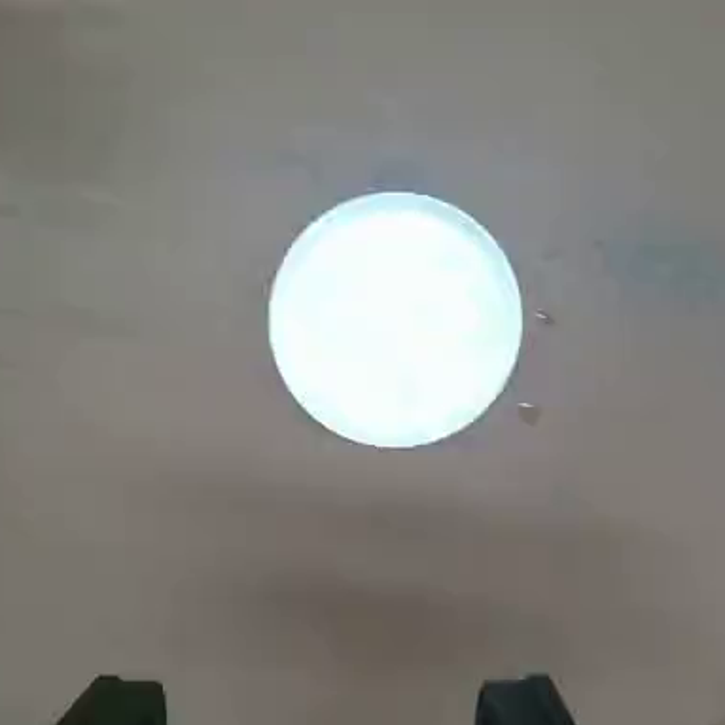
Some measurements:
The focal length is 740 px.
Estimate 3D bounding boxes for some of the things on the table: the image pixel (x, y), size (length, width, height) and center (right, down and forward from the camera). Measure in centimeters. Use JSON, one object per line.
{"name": "white round lid", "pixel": [396, 320], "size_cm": [17.9, 17.8, 1.9], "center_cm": [2.5, -2.8, 55.6]}

